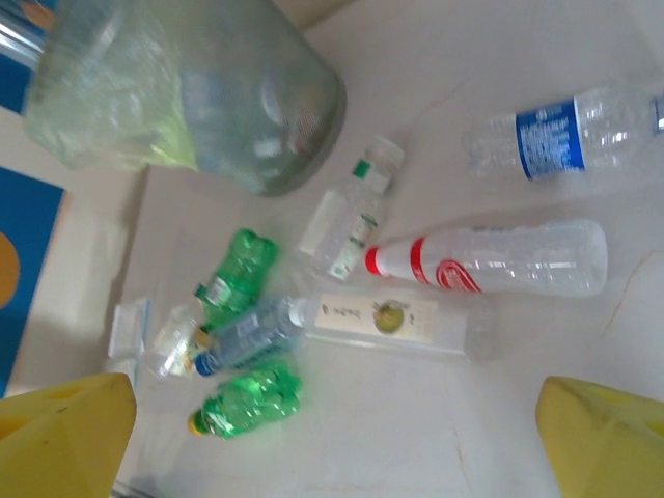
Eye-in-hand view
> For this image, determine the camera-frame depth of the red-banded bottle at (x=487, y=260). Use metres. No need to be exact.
~0.31 m
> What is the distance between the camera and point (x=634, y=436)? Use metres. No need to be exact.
~0.07 m
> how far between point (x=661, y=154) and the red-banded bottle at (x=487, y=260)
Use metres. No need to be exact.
~0.15 m
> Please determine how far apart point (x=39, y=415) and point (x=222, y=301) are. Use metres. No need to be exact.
~0.44 m
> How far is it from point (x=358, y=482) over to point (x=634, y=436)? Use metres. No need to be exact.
~0.37 m
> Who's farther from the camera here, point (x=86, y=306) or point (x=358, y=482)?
point (x=86, y=306)
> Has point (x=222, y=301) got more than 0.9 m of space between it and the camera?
no
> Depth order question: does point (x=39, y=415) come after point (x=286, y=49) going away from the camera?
no
